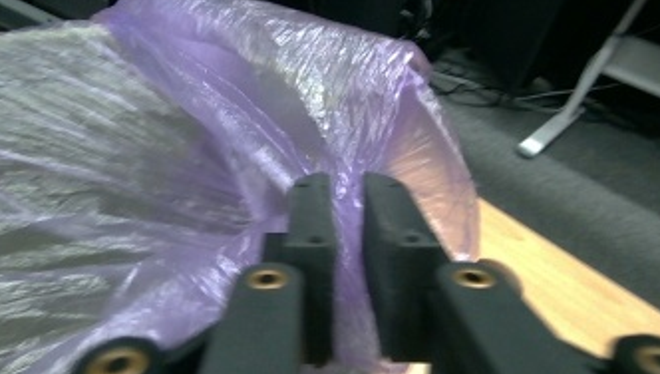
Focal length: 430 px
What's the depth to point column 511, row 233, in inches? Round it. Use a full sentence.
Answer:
The distance from the camera to point column 511, row 233 is 17 inches.
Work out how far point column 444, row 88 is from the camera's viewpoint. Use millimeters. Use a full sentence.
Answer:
From the lens, point column 444, row 88 is about 1887 millimeters away.
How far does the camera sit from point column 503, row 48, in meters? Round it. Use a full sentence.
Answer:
The estimated depth of point column 503, row 48 from the camera is 1.72 meters.
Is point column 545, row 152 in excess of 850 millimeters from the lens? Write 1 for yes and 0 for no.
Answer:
1
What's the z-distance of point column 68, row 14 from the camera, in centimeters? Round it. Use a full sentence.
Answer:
Point column 68, row 14 lies at roughly 23 centimeters from the camera.
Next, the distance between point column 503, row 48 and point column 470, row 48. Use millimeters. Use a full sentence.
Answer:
In the real scene, point column 503, row 48 and point column 470, row 48 are separated by 237 millimeters, point to point.
